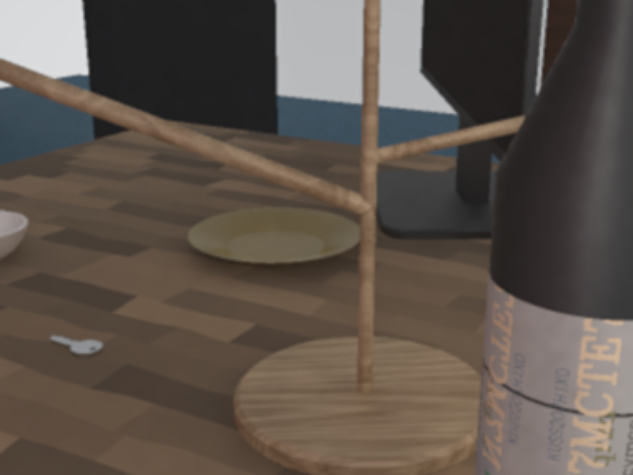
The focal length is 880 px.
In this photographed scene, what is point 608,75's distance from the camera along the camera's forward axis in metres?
0.269

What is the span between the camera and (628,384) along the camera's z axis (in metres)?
0.282

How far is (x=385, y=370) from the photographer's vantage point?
0.536 m

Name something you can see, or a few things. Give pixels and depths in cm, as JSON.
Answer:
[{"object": "key", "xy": [80, 347], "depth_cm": 59.2}, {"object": "plate", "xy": [275, 235], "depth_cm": 81.1}]

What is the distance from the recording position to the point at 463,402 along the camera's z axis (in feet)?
1.634

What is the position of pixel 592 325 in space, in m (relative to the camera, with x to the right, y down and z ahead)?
(0.088, 0.028, 0.277)

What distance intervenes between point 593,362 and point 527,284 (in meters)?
0.033

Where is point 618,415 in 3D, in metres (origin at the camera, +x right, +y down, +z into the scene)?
(0.100, 0.059, 0.286)

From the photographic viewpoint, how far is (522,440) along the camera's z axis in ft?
0.993

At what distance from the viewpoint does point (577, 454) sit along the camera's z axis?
0.959 ft

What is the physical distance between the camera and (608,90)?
26.8 centimetres

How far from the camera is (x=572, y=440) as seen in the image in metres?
0.292
